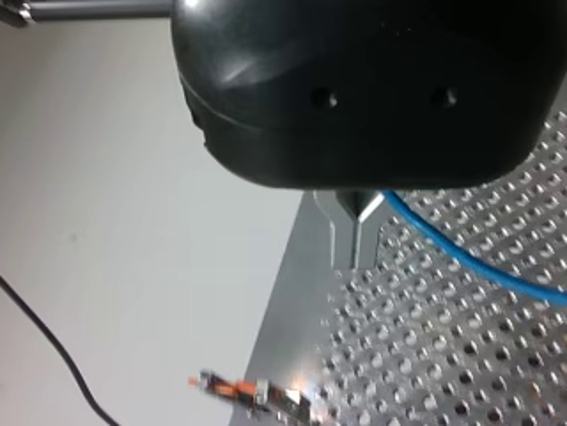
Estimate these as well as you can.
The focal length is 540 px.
Find the distance between the orange clip at <238, 389> and the camera. Roughly is fine. 9 inches
If I'm looking through this camera, how far away is the spot at pixel <326, 220>? Roughly is fine. 17 inches
Find the depth of the spot at pixel <532, 297>. Roughly is fine. 14 inches
Identify whichever of the spot at pixel <160, 164> and the spot at pixel <206, 256> lies farther from the camera. The spot at pixel <160, 164>
Which would the camera see as farther away: the spot at pixel <234, 199> or the spot at pixel <493, 350>? The spot at pixel <234, 199>
Depth to the spot at pixel <493, 348>, please. Roughly is fine. 14 inches
